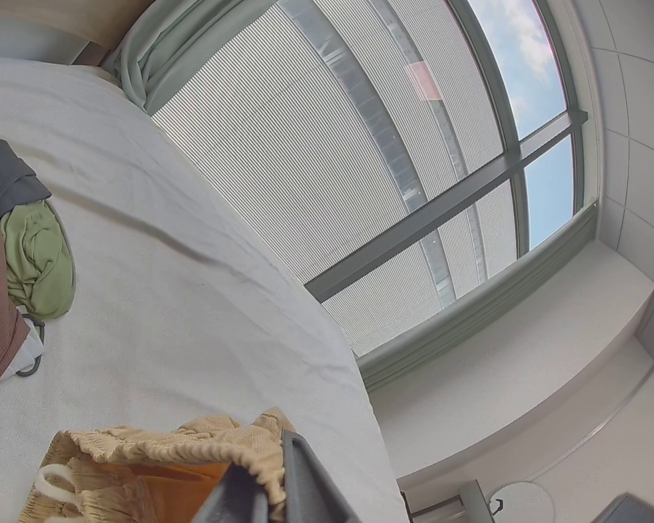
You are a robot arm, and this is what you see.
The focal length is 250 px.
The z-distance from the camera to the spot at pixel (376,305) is 1.73 metres.
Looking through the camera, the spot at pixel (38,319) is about 0.15 metres away.
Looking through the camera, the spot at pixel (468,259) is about 1.78 metres away.
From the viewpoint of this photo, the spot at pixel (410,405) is 1.85 metres away.
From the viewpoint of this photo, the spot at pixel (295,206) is 1.36 metres away.
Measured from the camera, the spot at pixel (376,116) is 1.24 metres away.
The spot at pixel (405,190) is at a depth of 1.51 metres.
